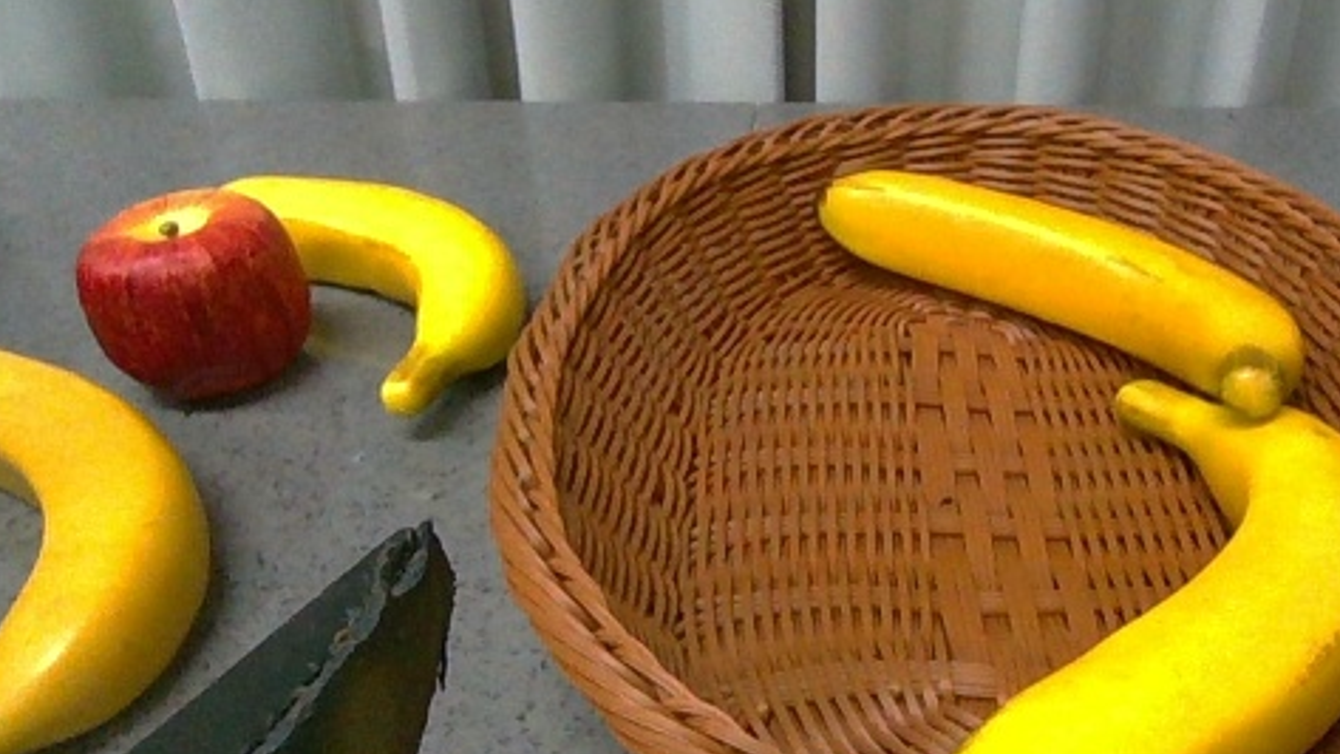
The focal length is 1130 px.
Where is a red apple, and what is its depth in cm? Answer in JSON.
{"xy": [191, 282], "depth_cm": 36.5}
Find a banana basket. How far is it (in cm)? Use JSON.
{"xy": [820, 500], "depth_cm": 33.0}
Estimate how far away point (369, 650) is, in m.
0.082
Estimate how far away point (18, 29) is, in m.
0.662
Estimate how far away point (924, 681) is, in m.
0.273
